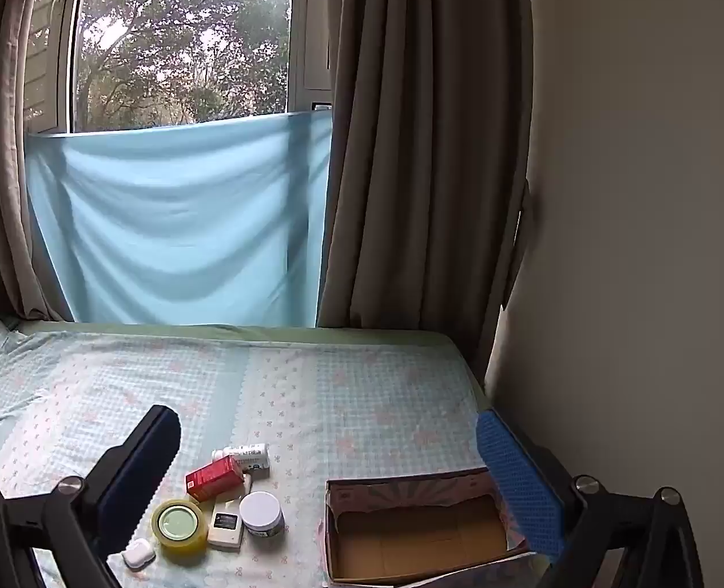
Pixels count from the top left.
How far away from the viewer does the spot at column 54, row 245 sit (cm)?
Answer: 97.5 centimeters
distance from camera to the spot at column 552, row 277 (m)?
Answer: 0.799 meters
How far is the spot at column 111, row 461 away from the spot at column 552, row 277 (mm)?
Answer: 921 millimeters
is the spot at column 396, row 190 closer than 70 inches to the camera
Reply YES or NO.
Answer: YES
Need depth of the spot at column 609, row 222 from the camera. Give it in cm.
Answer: 58.4 centimeters
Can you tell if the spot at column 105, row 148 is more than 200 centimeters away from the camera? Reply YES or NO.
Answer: NO
